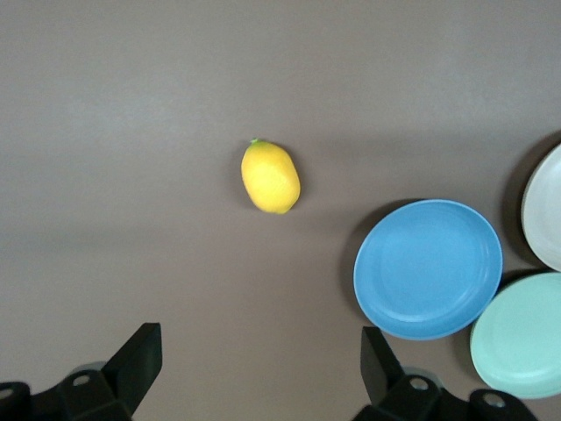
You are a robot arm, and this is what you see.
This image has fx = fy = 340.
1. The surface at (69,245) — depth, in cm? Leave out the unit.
45.1
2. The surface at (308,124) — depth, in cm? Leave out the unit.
42.1
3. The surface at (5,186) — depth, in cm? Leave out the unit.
43.1
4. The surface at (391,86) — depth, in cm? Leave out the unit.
41.2
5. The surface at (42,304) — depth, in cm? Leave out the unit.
47.0
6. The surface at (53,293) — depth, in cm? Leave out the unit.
46.7
